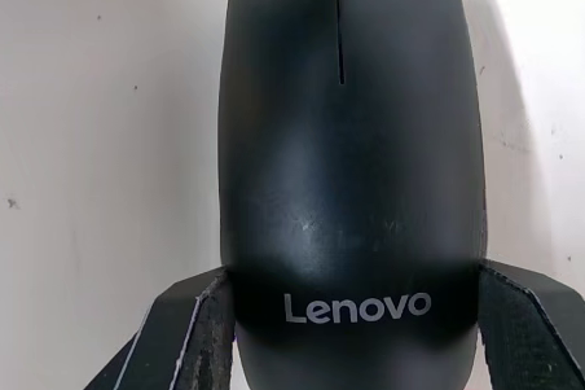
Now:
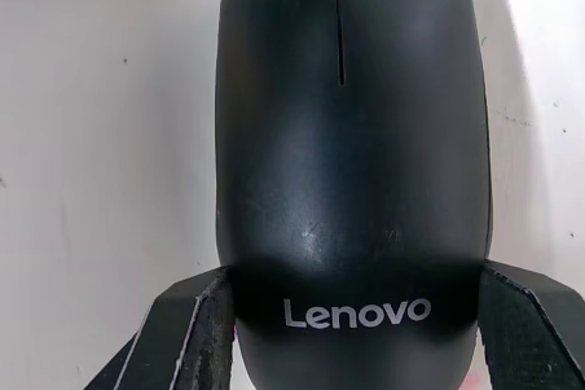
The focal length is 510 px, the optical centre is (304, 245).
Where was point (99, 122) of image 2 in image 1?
[110, 145]
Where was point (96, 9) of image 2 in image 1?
[109, 37]
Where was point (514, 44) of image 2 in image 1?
[512, 72]
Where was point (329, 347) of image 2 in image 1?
moved
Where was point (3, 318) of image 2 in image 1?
[14, 335]
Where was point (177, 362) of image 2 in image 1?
on the gripper
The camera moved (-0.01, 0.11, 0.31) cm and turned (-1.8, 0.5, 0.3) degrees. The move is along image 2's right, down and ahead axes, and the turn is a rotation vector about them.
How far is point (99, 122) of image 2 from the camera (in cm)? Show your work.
Match in image 1: (110, 145)
Lens distortion: small
With the camera's turn undone = (110, 145) rotated by (1.8, -0.5, -0.3) degrees = (103, 129)
Parallax in y = 129 − 122 = 7 px, too small to triangulate
Estimated depth ≈ 12.6 cm
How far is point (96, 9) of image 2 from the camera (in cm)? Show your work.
Match in image 1: (109, 37)
Lens distortion: small
With the camera's turn undone = (109, 37) rotated by (1.8, -0.5, -0.3) degrees = (100, 18)
Parallax in y = 18 − 9 = 9 px, too small to triangulate
Estimated depth ≈ 12.9 cm
